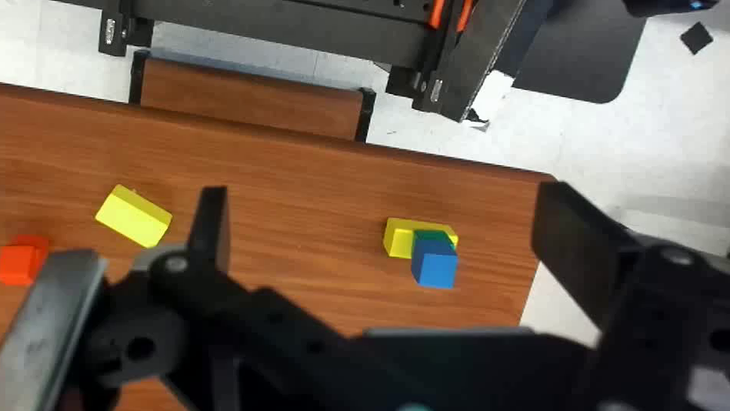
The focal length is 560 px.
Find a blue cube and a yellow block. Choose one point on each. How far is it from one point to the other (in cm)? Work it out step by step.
Blue cube: pixel (433, 254), depth ~ 45.7 cm
Yellow block: pixel (129, 213), depth ~ 48.9 cm
Difference across the image ~ 25.7 cm
Depth difference = 48.9 - 45.7 = 3.2 cm
Straight-line distance = sqrt(difference across the image**2 + depth difference**2) = sqrt(25.7**2 + 3.2**2) = 25.9 cm
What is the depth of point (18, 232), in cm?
54.8
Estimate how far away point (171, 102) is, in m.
1.168
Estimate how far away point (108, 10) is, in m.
0.458
